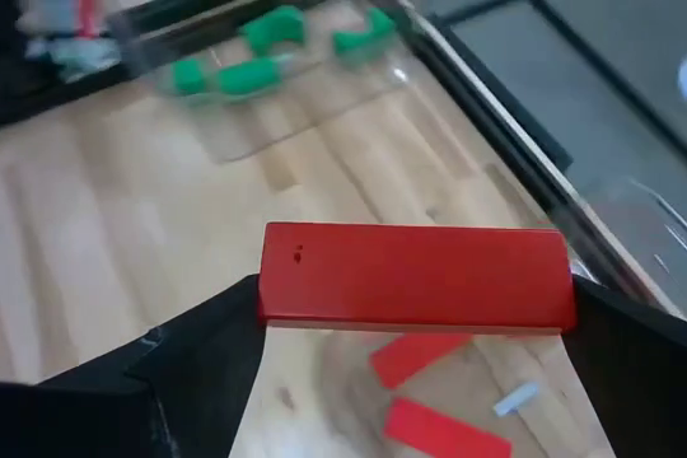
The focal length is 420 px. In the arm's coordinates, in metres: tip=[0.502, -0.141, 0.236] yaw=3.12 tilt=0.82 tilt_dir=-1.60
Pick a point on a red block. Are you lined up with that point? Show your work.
Red block: at (351, 275)
Spot straight below the gripper: (422, 295)
Gap right in the image ~ -0.017 m
Gap up in the image ~ 0.001 m
Image right, in the arm's axes = (cos(yaw), sin(yaw)) = (cos(3.12), sin(3.12)) = (-1.000, 0.022)
Image up, in the arm's axes = (-sin(yaw), cos(yaw)) = (-0.022, -1.000)
Move = gap right * image right + gap up * image up = -0.017 * (-1.000, 0.022) + 0.001 * (-0.022, -1.000) = (0.017, -0.001) m
Target = tip + move = (0.502, -0.141) + (0.017, -0.001) = (0.519, -0.142) m
Length of the move = sqrt(0.017**2 + (-0.001)**2) = 0.017 m
Lined up (within 0.02 m)? 0.017 < 0.02, so yes
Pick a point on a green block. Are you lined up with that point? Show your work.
Green block: at (277, 27)
Spot straight below the gripper: (422, 295)
Gap right in the image ~ -0.120 m
Gap up in the image ~ 0.349 m
Image right, in the arm's axes = (cos(yaw), sin(yaw)) = (cos(3.12), sin(3.12)) = (-1.000, 0.022)
Image up, in the arm's axes = (-sin(yaw), cos(yaw)) = (-0.022, -1.000)
Move = gap right * image right + gap up * image up = -0.120 * (-1.000, 0.022) + 0.349 * (-0.022, -1.000) = (0.112, -0.352) m
Target = tip + move = (0.502, -0.141) + (0.112, -0.352) = (0.614, -0.493) m
Length of the move = sqrt(0.112**2 + (-0.352)**2) = 0.369 m
Lined up (within 0.02 m)? 0.369 >= 0.02, so no
